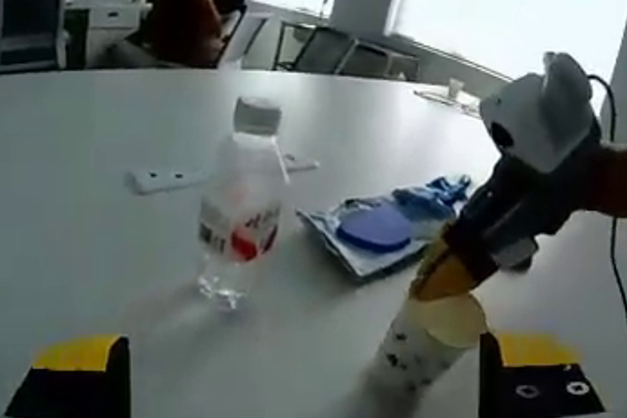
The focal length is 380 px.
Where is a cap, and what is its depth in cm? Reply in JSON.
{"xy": [255, 115], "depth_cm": 24.8}
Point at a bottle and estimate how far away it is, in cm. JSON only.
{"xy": [244, 197], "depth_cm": 25.9}
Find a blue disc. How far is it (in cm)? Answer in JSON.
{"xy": [380, 229], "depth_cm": 46.5}
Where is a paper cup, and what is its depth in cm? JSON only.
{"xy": [429, 337], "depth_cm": 22.6}
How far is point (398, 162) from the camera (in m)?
0.73
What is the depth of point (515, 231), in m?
0.23
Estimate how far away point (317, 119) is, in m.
0.86
